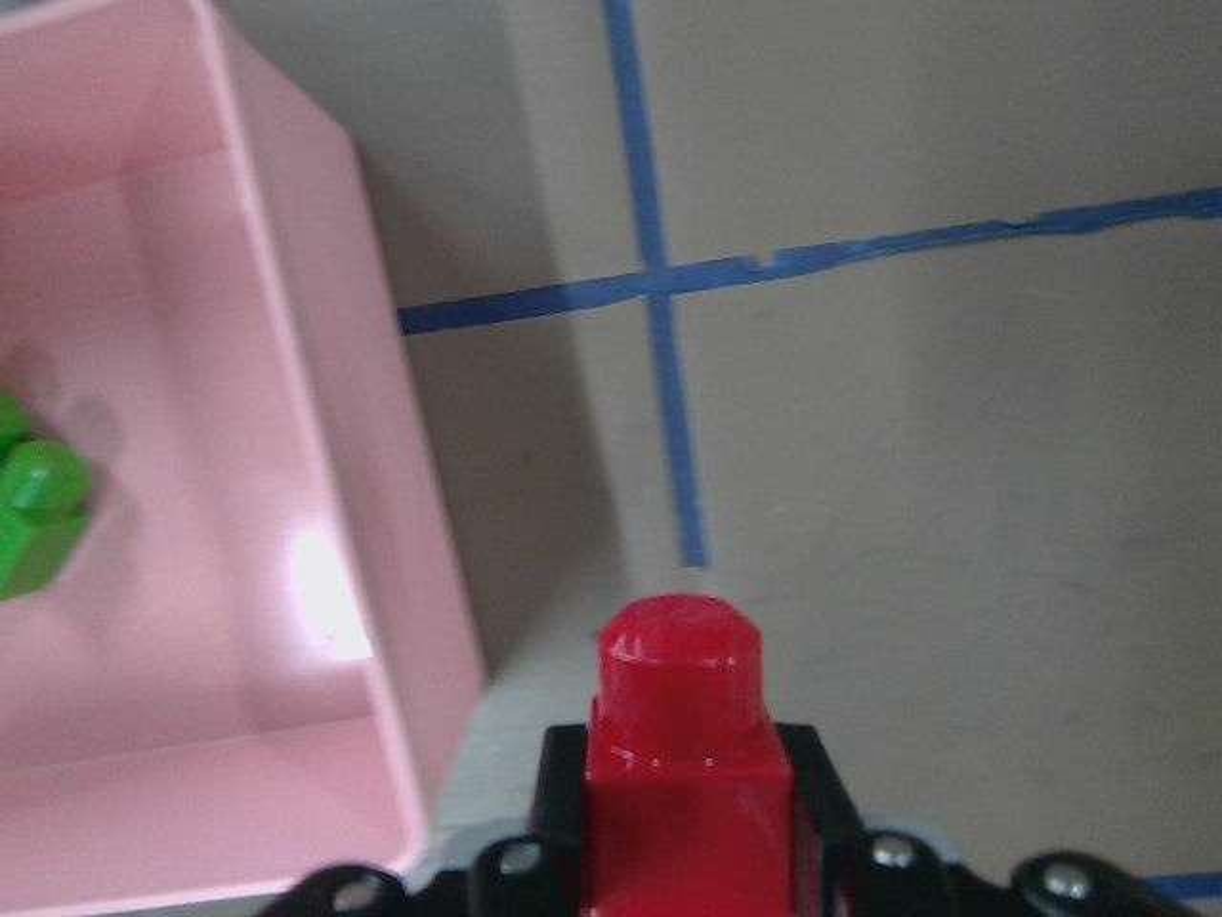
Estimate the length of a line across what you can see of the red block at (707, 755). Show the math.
True size ≈ 3.0 cm
Opposite edges: (589, 755), (783, 755)
Apparent size = 783 - 589 = 194 px
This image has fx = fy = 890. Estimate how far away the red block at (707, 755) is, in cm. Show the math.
Distance = focal length × true size / apparent size = 890 × 3.0 / 194 = 13.8 cm
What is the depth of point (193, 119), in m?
0.298
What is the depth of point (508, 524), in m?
0.332
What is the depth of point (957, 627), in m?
0.316
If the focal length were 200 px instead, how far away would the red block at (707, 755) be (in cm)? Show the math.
Distance = focal length × true size / apparent size = 200 × 3.0 / 194 = 3.1 cm
